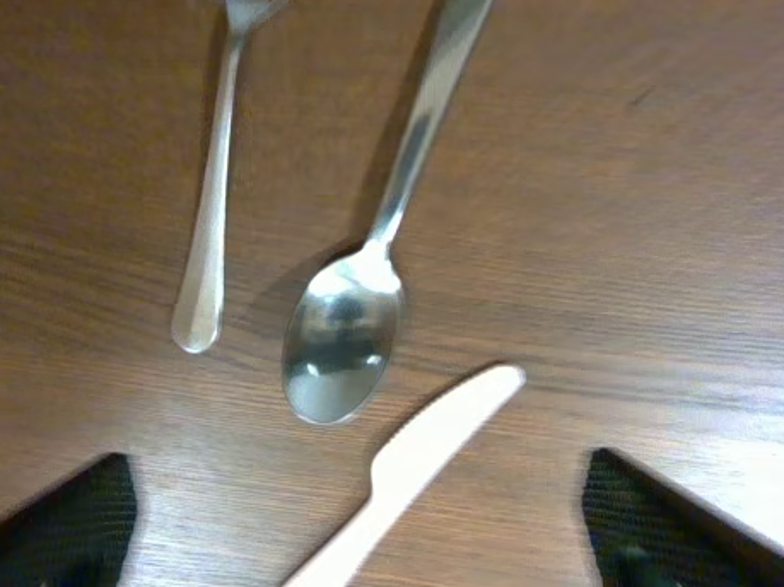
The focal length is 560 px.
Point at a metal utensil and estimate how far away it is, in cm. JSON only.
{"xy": [421, 447], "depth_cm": 23.3}
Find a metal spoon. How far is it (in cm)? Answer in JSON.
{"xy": [340, 333], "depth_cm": 21.4}
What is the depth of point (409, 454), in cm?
23.5
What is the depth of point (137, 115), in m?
0.20
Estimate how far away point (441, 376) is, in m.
0.22
